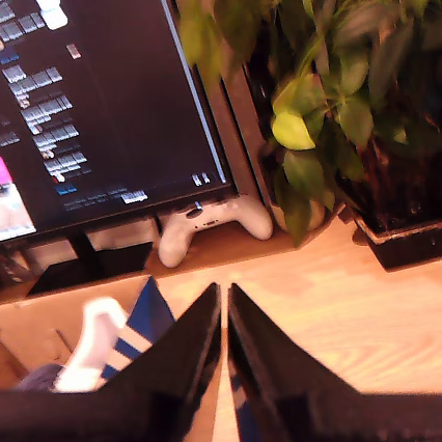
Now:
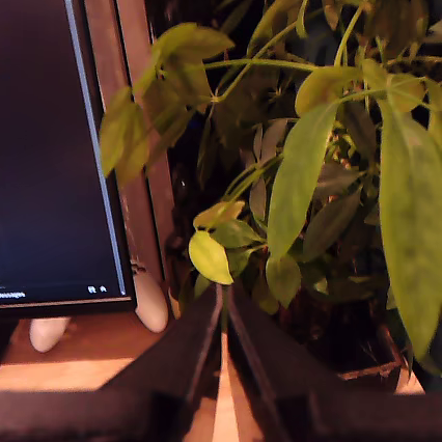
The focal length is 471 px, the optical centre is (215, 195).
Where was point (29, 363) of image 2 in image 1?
[164, 276]
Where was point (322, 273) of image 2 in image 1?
[399, 125]
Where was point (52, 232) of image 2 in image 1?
[159, 135]
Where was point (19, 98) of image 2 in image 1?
[116, 23]
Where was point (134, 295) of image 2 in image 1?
[233, 183]
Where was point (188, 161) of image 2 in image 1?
[264, 72]
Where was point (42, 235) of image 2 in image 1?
[151, 139]
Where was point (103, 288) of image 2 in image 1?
[206, 178]
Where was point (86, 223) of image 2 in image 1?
[184, 121]
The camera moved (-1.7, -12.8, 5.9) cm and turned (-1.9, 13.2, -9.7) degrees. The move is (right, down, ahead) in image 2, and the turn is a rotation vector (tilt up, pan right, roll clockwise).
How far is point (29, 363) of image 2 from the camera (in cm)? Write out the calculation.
In image 1: (164, 276)
Lens distortion: small
Without the rotation = (164, 276) rotated by (1.9, -13.2, 9.7) degrees = (38, 244)
Shift in y = 244 - 363 = -119 px
Pixels from centre = 244 - 195 = 49 px
Depth = (focal length * move down - pixels from centre * move ahead) / shift = (471 * (-12.8) - 49 * 5.9) / (-119) = (-6028.8 - 289.1) / (-119) = -6317.9 / (-119) = 53.1 cm
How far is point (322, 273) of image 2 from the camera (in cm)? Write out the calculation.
In image 1: (399, 125)
Lens distortion: small
Without the rotation = (399, 125) rotated by (1.9, -13.2, 9.7) degrees = (293, 135)
Shift in y = 135 - 273 = -138 px
Pixels from centre = 135 - 195 = -60 px
Depth = (focal length * move down - pixels from centre * move ahead) / shift = (471 * (-12.8) - (-60) * 5.9) / (-138) = (-6028.8 - (-354)) / (-138) = -5674.8 / (-138) = 41.1 cm
